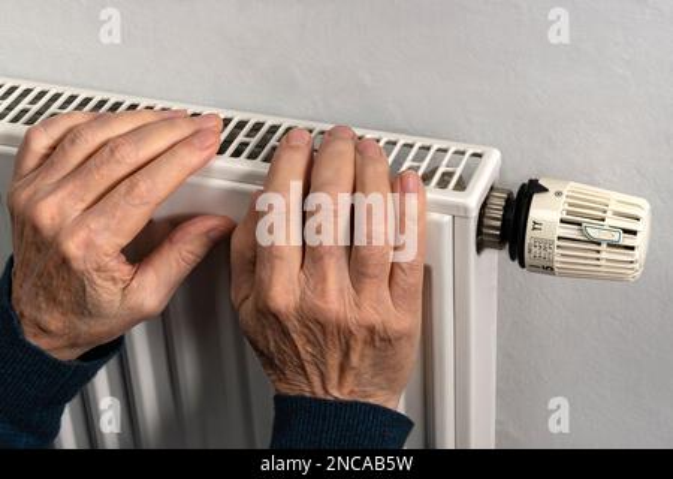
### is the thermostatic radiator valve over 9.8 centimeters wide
no

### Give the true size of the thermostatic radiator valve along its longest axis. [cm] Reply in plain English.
The longest measurement of the thermostatic radiator valve is around 9.3 centimeters.

